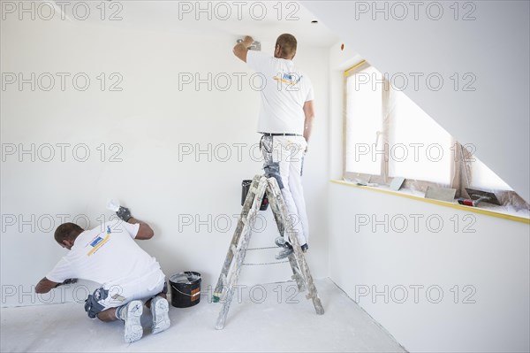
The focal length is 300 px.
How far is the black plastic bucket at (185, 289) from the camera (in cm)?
252.0
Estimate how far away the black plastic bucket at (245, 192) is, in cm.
257.0
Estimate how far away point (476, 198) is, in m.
1.54
